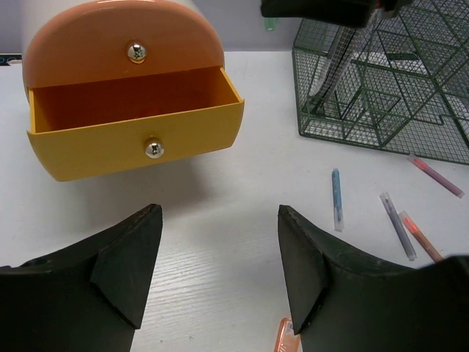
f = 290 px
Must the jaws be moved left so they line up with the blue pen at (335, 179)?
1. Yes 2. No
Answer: 2
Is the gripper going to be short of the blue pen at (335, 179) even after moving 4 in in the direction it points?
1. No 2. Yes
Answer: 2
